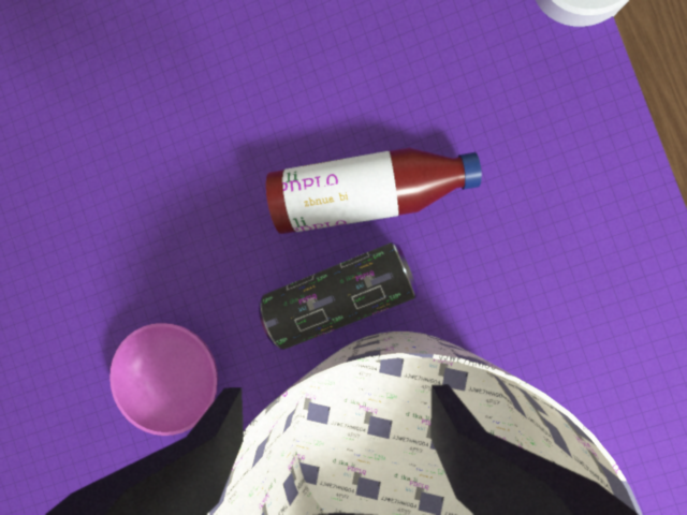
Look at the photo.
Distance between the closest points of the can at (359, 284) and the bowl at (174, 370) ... 62 millimeters
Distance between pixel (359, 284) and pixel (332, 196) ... 76 millimeters
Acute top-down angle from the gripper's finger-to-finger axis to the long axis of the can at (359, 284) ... 22°
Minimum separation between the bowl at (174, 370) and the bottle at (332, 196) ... 123 millimeters
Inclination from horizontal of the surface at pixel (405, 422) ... 0°
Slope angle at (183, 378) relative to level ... 0°
